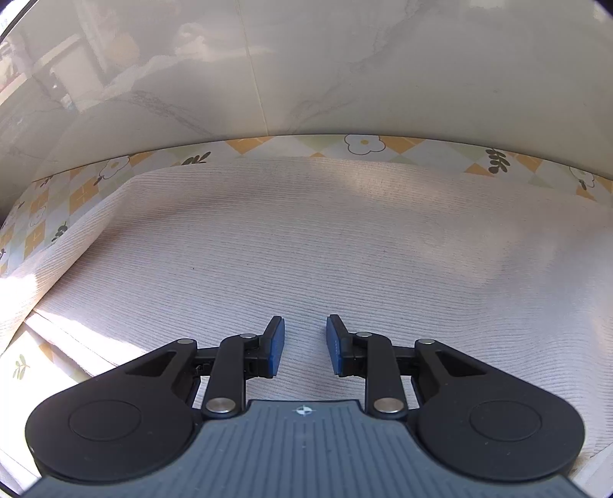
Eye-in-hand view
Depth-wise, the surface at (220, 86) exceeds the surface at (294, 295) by 0.042 m.
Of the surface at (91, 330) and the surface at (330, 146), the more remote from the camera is the surface at (330, 146).
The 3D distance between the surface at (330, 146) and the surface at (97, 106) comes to 0.254 m.
